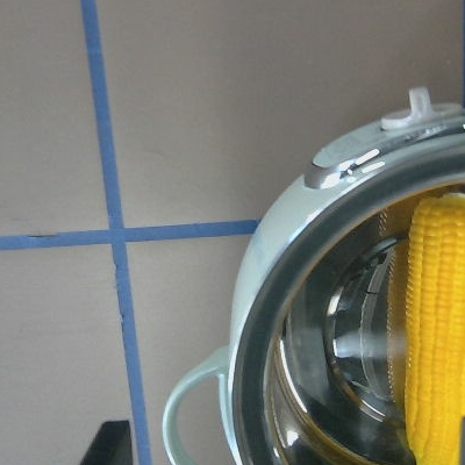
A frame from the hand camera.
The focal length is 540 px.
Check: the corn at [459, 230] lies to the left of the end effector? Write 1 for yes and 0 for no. 0
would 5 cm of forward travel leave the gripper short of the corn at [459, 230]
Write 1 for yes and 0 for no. 1
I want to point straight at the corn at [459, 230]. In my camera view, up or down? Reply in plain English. Should be up.
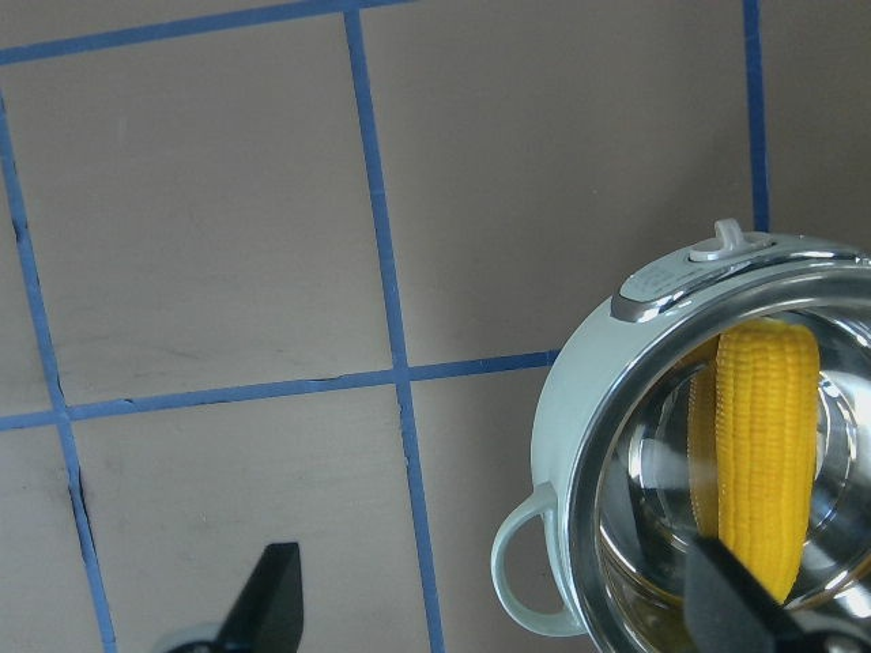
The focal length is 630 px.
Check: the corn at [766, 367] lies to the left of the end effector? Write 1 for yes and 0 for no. 0
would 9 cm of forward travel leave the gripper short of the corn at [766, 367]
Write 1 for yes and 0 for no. 1
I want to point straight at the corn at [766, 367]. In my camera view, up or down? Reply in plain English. Should be up.
